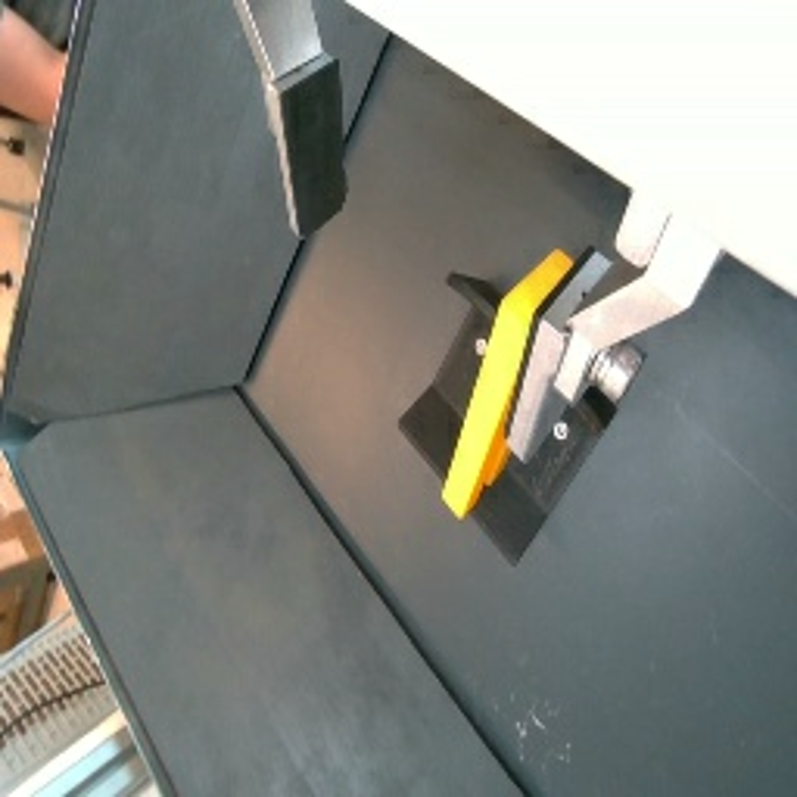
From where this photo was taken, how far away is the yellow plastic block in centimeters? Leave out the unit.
30.1
